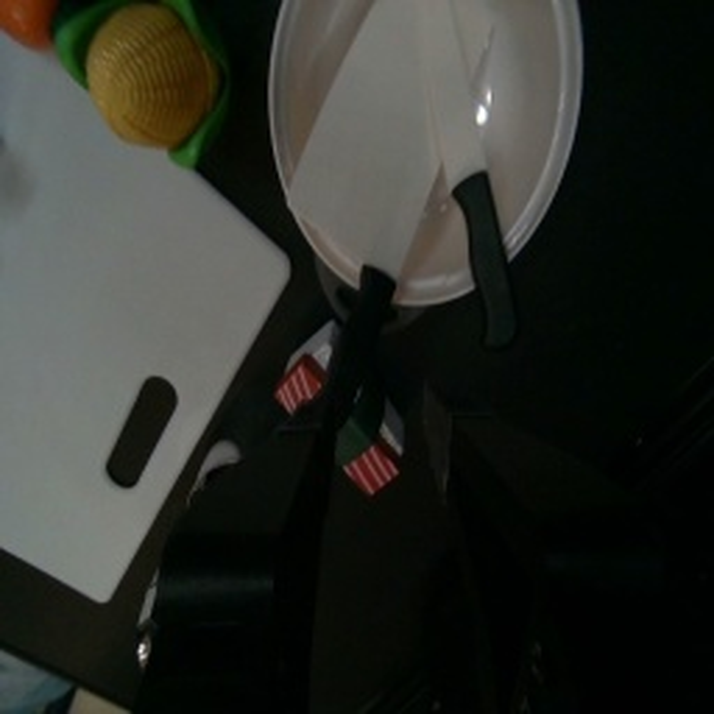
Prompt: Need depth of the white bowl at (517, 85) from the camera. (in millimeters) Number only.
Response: 188

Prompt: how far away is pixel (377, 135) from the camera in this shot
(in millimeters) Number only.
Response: 190

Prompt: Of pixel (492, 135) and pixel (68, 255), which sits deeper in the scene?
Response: pixel (68, 255)

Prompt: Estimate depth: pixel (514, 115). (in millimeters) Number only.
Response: 191

